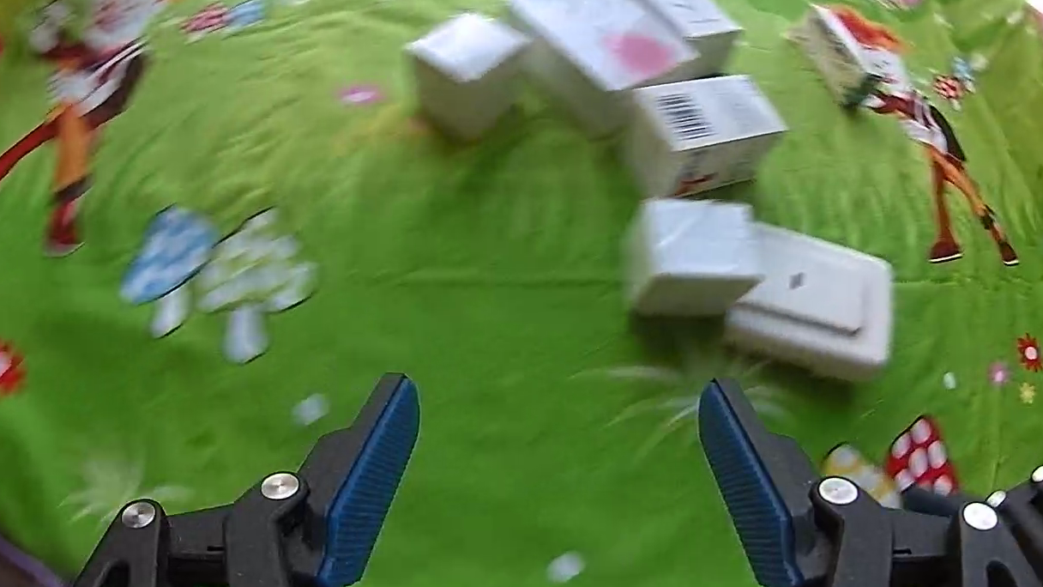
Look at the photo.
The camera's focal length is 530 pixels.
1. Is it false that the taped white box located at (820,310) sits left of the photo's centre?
yes
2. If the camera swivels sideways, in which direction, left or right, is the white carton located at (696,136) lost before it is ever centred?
left
